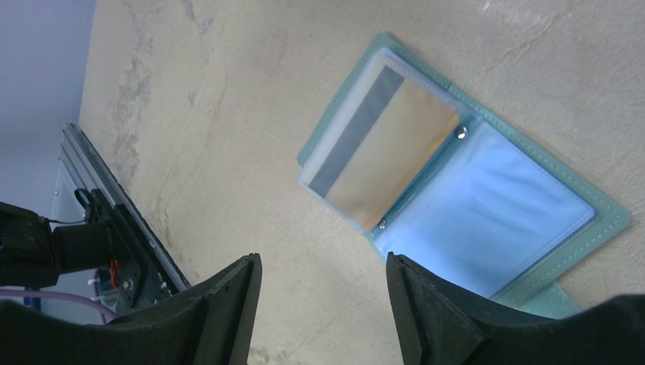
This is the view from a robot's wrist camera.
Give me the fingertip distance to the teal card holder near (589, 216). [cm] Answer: 11.6 cm.
